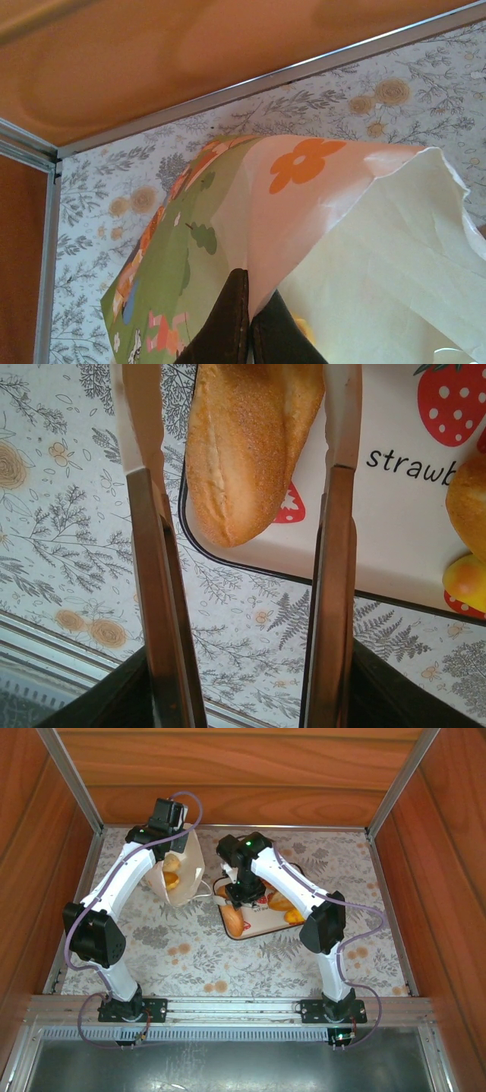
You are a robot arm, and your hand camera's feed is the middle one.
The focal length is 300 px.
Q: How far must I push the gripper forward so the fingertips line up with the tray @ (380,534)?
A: approx. 5.4 inches
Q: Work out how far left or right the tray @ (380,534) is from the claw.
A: right by 4.1 inches
